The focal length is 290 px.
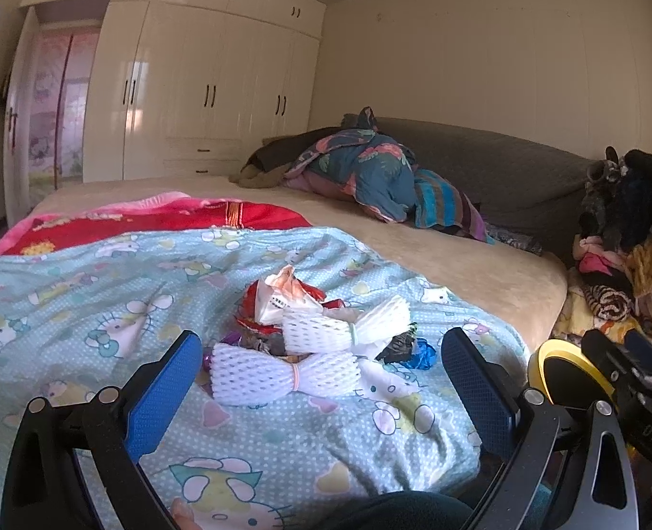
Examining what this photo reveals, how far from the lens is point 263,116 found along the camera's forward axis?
9.038ft

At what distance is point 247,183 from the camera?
5.278 feet

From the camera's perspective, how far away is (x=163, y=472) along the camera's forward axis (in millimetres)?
159

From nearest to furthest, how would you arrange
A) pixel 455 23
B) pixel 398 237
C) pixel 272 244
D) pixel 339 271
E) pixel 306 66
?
pixel 339 271 → pixel 272 244 → pixel 398 237 → pixel 455 23 → pixel 306 66

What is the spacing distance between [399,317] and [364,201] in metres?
0.917

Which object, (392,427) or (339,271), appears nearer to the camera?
(392,427)

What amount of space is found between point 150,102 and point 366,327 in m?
2.772

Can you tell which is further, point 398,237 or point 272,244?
point 398,237

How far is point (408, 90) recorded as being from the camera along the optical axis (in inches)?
82.61

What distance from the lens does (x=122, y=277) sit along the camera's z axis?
404mm

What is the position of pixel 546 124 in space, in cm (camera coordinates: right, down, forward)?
(144.0, -88.5, 133.6)

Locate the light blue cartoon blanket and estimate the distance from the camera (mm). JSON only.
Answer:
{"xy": [79, 295], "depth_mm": 325}

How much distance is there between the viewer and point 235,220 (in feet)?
2.497

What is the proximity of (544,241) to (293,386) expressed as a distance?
162.9cm

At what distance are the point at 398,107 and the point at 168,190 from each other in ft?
6.404

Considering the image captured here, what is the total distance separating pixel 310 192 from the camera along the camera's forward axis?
1.705 metres

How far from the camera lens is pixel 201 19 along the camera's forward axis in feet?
6.098

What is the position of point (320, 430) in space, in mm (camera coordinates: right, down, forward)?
(-4, 151, 237)

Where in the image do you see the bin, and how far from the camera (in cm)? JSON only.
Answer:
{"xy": [557, 367], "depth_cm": 34.9}
